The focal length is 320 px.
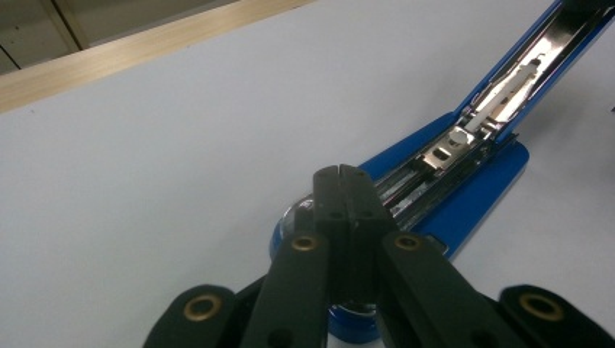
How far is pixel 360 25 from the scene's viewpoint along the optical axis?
0.27 metres

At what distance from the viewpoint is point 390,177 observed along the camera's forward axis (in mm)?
117

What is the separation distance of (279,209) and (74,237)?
89 millimetres

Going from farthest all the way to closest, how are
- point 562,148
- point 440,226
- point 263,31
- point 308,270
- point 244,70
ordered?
point 263,31
point 244,70
point 562,148
point 440,226
point 308,270

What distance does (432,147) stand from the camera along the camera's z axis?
0.13 m

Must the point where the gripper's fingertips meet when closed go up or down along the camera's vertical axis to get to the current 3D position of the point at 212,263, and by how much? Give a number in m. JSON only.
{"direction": "down", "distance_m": 0.029}

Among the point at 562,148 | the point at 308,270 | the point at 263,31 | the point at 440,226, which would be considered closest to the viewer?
the point at 308,270

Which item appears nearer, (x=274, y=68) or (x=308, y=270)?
(x=308, y=270)

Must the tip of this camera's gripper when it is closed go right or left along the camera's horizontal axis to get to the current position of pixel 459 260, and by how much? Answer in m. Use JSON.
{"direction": "right", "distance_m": 0.053}

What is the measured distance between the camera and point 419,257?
0.07 meters

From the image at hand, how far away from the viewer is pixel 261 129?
183mm

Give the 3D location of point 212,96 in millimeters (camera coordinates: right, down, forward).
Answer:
(-62, -50, 203)

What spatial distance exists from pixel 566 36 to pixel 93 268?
0.23 meters

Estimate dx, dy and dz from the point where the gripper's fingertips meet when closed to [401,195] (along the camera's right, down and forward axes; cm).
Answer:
(2.5, 0.0, 0.2)

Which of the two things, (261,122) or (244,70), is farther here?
(244,70)

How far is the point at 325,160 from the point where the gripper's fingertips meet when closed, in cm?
5.6

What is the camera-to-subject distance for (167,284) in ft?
0.40

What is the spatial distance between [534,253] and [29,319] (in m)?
0.20

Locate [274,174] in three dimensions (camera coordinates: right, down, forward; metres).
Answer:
(-0.017, 0.000, 0.160)

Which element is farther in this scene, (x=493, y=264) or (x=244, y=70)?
(x=244, y=70)

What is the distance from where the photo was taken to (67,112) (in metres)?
0.19

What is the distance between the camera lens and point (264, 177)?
0.16 metres

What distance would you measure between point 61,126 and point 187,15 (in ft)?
4.54

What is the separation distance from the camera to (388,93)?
207 millimetres

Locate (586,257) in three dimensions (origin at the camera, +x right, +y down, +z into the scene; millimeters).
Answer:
(117, 35, 131)

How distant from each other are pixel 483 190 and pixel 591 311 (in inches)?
2.23

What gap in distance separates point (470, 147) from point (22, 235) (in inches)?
7.74
